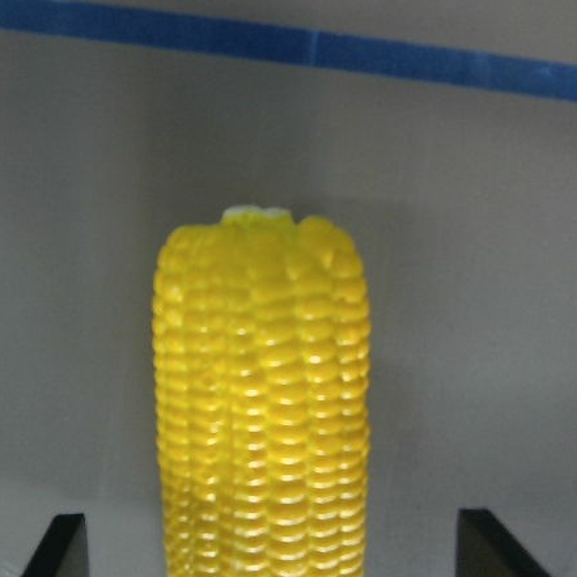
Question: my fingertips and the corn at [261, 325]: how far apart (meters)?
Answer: 0.066 m away.

